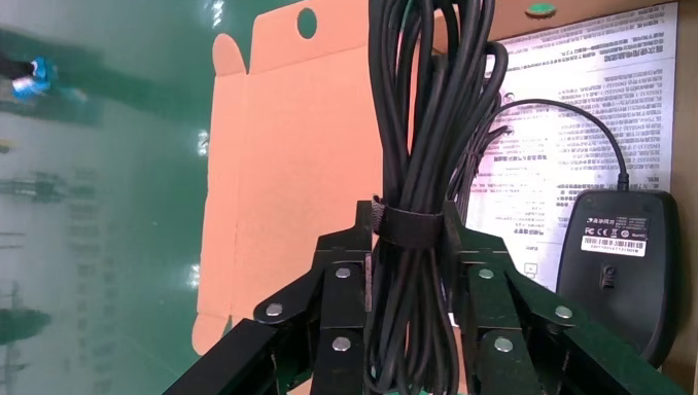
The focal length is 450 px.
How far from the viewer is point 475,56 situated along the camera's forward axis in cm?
13.8

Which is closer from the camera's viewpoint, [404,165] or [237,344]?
[237,344]

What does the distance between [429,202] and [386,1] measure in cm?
6.7

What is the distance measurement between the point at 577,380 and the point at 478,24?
0.341 ft

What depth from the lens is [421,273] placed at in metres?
0.156

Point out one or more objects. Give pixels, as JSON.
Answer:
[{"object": "mouse", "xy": [618, 264]}, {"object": "cable", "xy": [421, 110]}]

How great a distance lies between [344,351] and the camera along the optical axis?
9.2 cm

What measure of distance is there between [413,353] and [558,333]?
71mm

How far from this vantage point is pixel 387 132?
151 mm

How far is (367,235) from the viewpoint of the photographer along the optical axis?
0.145 metres

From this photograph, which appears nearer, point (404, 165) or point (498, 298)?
point (498, 298)

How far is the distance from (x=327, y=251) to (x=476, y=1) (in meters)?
0.089

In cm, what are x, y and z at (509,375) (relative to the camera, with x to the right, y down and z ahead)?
(3.1, 3.4, 8.3)

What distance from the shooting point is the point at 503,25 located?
0.347 m

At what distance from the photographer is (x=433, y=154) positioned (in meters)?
0.145

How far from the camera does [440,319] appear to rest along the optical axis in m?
0.158

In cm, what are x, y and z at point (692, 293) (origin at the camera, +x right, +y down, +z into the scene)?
(21.3, 6.0, 25.9)
